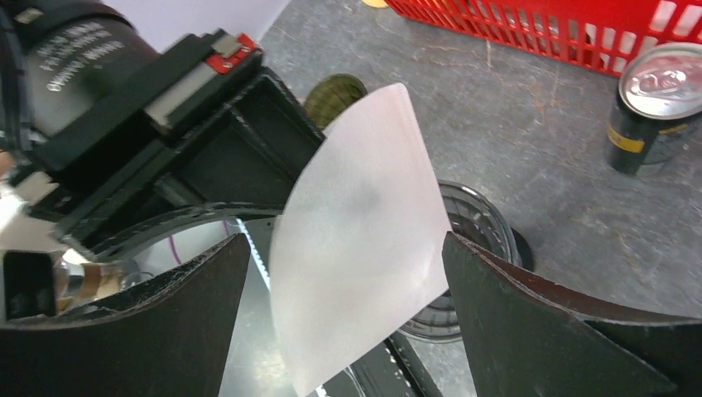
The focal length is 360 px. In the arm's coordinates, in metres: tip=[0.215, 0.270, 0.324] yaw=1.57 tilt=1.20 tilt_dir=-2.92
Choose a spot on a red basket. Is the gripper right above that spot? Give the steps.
Red basket: pixel (591, 33)
Going straight down, the gripper lands at: (359, 244)
Error right in the image ≈ 0.130 m
Error up in the image ≈ 0.196 m
Image right, in the arm's axes = (cos(yaw), sin(yaw)) = (cos(1.57), sin(1.57)) = (0.001, 1.000)
Image up, in the arm's axes = (-sin(yaw), cos(yaw)) = (-1.000, 0.001)
Move = error right × image right + error up × image up = 0.130 × (0.001, 1.000) + 0.196 × (-1.000, 0.001) = (-0.196, 0.130) m
Target = tip + move = (0.215, 0.270) + (-0.196, 0.130) = (0.019, 0.400) m
Length of the move = √((-0.196)² + 0.130²) = 0.235 m
Lined up (within 0.02 m)? 0.235 ≥ 0.02, so no
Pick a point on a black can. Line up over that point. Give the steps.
Black can: pixel (656, 116)
Going straight down, the gripper lands at: (359, 244)
Error right in the image ≈ 0.147 m
Error up in the image ≈ 0.089 m
Image right, in the arm's axes = (cos(yaw), sin(yaw)) = (cos(1.57), sin(1.57)) = (0.001, 1.000)
Image up, in the arm's axes = (-sin(yaw), cos(yaw)) = (-1.000, 0.001)
Move = error right × image right + error up × image up = 0.147 × (0.001, 1.000) + 0.089 × (-1.000, 0.001) = (-0.089, 0.147) m
Target = tip + move = (0.215, 0.270) + (-0.089, 0.147) = (0.126, 0.417) m
Length of the move = √((-0.089)² + 0.147²) = 0.172 m
Lined up to begin with (within 0.02 m)? 0.172 ≥ 0.02, so no
